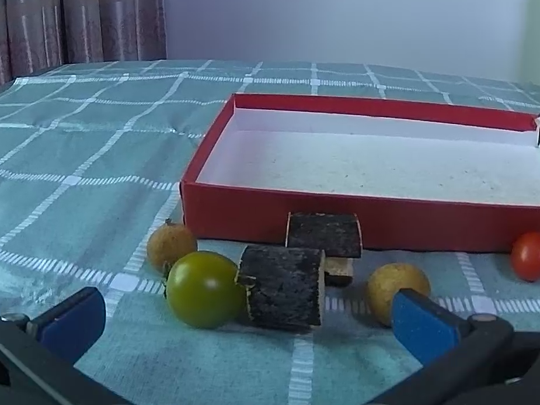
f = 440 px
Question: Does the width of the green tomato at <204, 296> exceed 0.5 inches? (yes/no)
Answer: Yes.

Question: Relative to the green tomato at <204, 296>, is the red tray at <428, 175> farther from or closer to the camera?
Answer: Farther.

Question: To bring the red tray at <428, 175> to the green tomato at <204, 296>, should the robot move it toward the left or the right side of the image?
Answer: Left.

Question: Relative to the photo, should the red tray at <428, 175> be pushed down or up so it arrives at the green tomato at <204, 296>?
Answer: Down.

